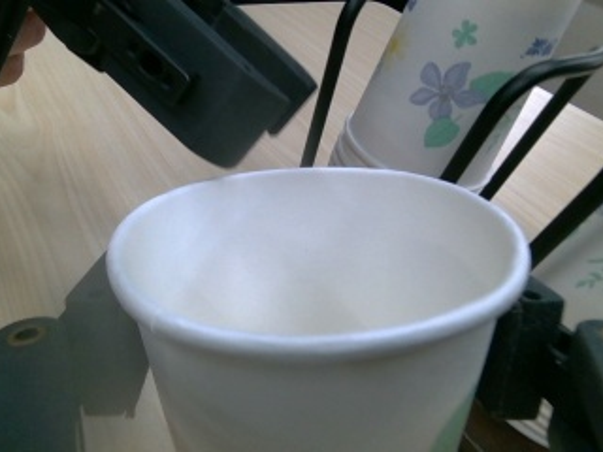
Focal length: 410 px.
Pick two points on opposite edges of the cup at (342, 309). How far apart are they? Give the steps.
Real size ~ 5.2 cm
Edge pixels: (127, 309), (505, 309)
Size in pixels = 505 - 127 = 378 px
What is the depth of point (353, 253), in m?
0.090
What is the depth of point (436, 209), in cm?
7.9
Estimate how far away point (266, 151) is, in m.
0.292
